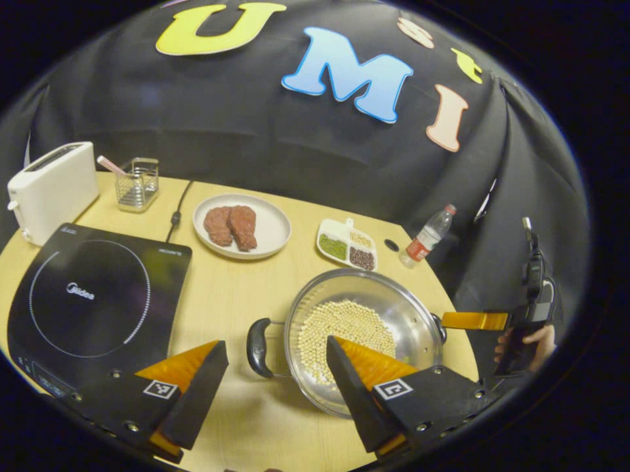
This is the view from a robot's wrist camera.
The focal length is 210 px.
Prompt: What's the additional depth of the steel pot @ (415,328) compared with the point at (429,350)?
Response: 50 mm

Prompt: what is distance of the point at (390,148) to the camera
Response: 630 mm

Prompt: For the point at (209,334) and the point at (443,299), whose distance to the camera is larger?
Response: the point at (443,299)

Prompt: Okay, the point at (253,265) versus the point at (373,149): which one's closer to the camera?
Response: the point at (253,265)

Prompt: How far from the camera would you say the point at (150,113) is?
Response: 347 mm

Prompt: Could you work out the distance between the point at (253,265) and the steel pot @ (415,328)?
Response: 329 mm

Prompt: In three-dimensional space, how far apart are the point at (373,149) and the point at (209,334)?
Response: 703 mm

